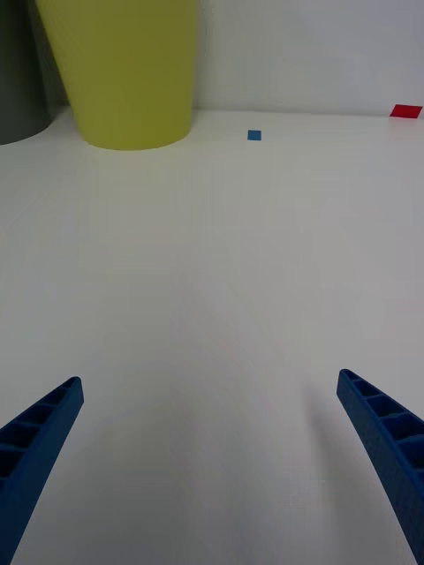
### the camera and pixel (80, 252) more than 130 millimetres apart?
A: Yes
B: No
A: Yes

### Which is farther from the spot the photo was taken from, pixel (128, 240) or pixel (109, 51)?
A: pixel (109, 51)
B: pixel (128, 240)
A: pixel (109, 51)

### For pixel (320, 125) and pixel (151, 500), which is farther from the camera?
A: pixel (151, 500)
B: pixel (320, 125)
B: pixel (320, 125)

